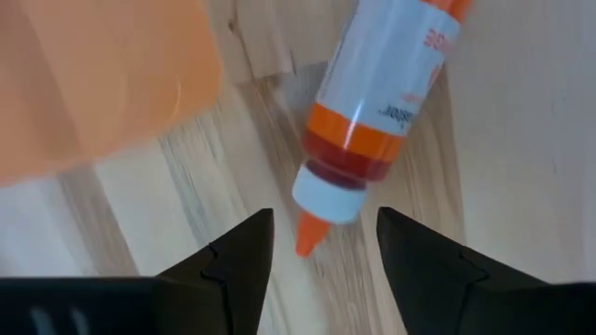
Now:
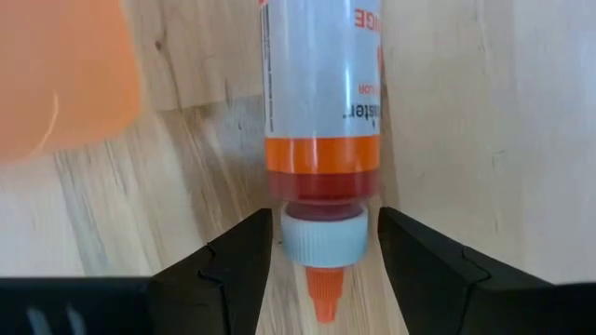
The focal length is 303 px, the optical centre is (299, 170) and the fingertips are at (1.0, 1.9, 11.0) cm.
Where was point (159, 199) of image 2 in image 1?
[241, 159]
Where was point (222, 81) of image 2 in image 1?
[287, 52]
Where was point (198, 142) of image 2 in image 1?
[271, 108]
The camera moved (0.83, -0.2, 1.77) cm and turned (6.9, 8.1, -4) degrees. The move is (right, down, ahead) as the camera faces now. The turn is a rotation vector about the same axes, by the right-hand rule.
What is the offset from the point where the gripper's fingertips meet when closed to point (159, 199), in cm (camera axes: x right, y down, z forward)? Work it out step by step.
Same point in image 1: (241, 159)
Lens distortion: small
Without the rotation = (241, 159) rotated by (-6.9, -8.1, 4) degrees = (195, 190)
Parallax in x = 195 - 159 = 36 px
Pixels from centre = 195 - 299 = -104 px
Depth = (focal length × move right - pixels from centre × move ahead) / parallax = (303 × 0.83 - (-104) × 1.77) / 36 = (251.49 - (-184.08)) / 36 = 435.57 / 36 = 12.1 cm
Right of the camera = (x - centre x) × depth / focal length = (159 - 299) × 12.1 / 303 = -5.6 cm
Down from the camera = (y - centre y) × depth / focal length = (199 - 170) × 12.1 / 303 = 1.2 cm
Offset = (right, down, depth) - fingertips = (-5.6, 1.2, 12.1) - (1.0, 1.9, 11.0) = (-6.6, -0.7, 1.1) cm
Is that point where the fingertips would close? no
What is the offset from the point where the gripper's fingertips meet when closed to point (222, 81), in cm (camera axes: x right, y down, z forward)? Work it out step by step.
Same point in image 1: (287, 52)
Lens distortion: small
Without the rotation = (287, 52) rotated by (-6.9, -8.1, 4) degrees = (252, 89)
Parallax in x = 252 - 222 = 30 px
Pixels from centre = 252 - 299 = -47 px
Depth = (focal length × move right - pixels from centre × move ahead) / parallax = (303 × 0.83 - (-47) × 1.77) / 30 = (251.49 - (-83.19)) / 30 = 334.68 / 30 = 11.2 cm
Right of the camera = (x - centre x) × depth / focal length = (222 - 299) × 11.2 / 303 = -2.8 cm
Down from the camera = (y - centre y) × depth / focal length = (81 - 170) × 11.2 / 303 = -3.3 cm
Offset = (right, down, depth) - fingertips = (-2.8, -3.3, 11.2) - (1.0, 1.9, 11.0) = (-3.8, -5.2, 0.2) cm
Is that point where the fingertips would close? no
